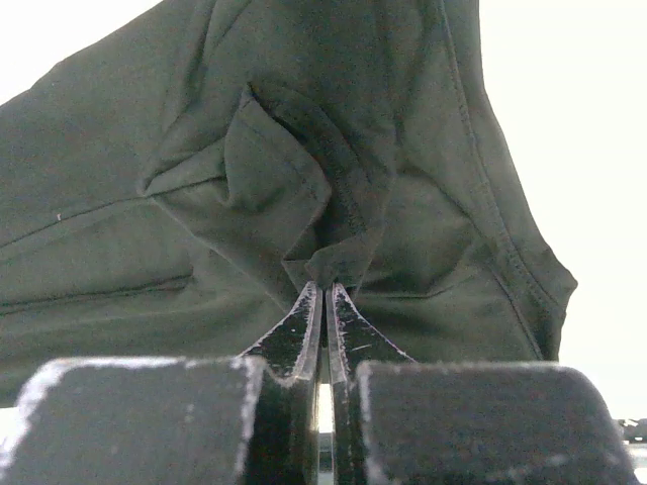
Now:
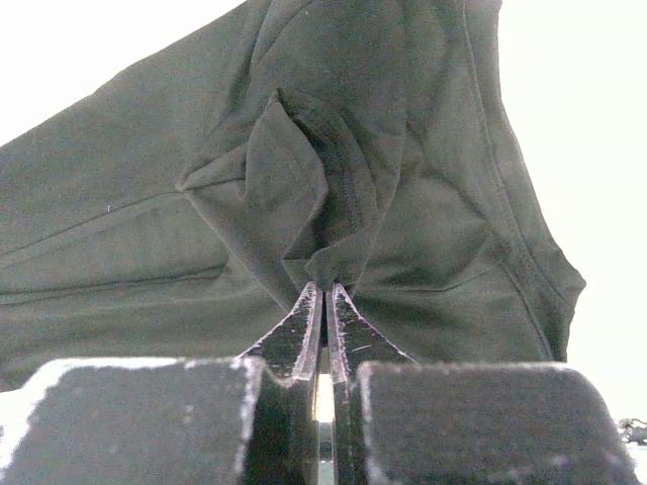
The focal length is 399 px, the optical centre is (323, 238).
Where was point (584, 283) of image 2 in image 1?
[576, 283]
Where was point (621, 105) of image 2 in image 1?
[612, 91]
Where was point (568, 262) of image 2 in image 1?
[558, 261]
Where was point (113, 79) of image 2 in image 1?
[49, 72]
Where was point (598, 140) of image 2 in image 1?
[589, 130]
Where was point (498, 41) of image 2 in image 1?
[480, 22]
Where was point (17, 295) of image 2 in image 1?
out of view
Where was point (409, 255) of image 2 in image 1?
[390, 259]
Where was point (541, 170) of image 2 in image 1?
[528, 164]
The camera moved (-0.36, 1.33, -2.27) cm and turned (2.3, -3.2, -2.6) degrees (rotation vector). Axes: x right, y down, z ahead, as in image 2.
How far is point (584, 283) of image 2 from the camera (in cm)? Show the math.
Match in image 1: (576, 283)
Lens distortion: small
Corrected for the turn = (576, 283) rotated by (-2.3, 3.2, 2.6) degrees = (607, 314)
Disparity in y = 314 - 283 = 31 px
Pixels from centre = 314 - 238 = 76 px
Depth = (focal length * move down - pixels from centre * move ahead) / disparity = (399 * 1.33 - 76 * (-2.27)) / 31 = (530.67 - (-172.52)) / 31 = 703.19 / 31 = 22.7 cm
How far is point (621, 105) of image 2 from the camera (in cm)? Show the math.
Match in image 1: (612, 91)
Lens distortion: small
Corrected for the turn = (612, 91) rotated by (-2.3, 3.2, 2.6) degrees = (649, 117)
Disparity in x = 649 - 621 = 28 px
Pixels from centre = 649 - 323 = 326 px
Depth = (focal length * move right - pixels from centre * move ahead) / disparity = (399 * (-0.36) - 326 * (-2.27)) / 28 = (-143.64 - (-740.02)) / 28 = 596.38 / 28 = 21.3 cm
